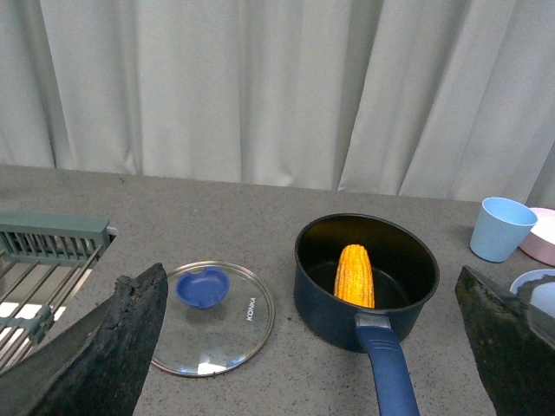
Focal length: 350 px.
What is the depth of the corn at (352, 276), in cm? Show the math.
Actual span ≈ 4.3 cm
Opposite edges: (336, 276), (371, 276)
Span in the image = 371 - 336 = 35 px
Depth = focal length · actual span / span in the image = 350 · 4.3 / 35 = 43.0 cm
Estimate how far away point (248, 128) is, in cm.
65.4
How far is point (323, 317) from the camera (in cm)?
38.5
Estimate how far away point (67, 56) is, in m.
0.581
